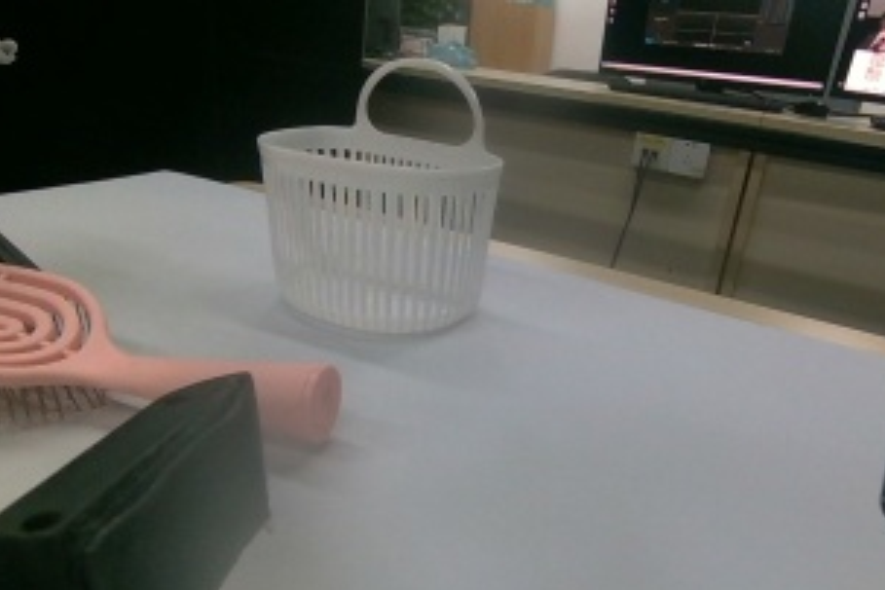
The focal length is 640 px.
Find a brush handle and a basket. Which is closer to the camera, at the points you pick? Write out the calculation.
Brush handle: pixel (296, 387), depth: about 23.8 cm
Basket: pixel (381, 197), depth: about 31.3 cm
Depths: 23.8 < 31.3
Answer: brush handle
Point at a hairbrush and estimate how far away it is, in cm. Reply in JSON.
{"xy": [7, 349], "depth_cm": 24.6}
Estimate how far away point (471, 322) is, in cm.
38.2
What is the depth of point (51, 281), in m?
0.286
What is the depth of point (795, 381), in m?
0.355
